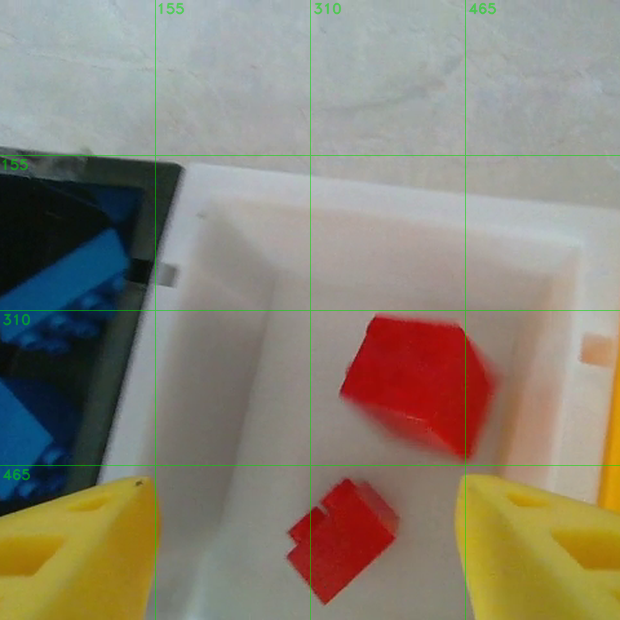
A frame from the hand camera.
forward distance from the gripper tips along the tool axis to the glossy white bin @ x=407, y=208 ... 7.0cm
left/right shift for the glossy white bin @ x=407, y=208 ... right by 2.8cm
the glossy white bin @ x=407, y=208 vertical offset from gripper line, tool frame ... up by 3.6cm
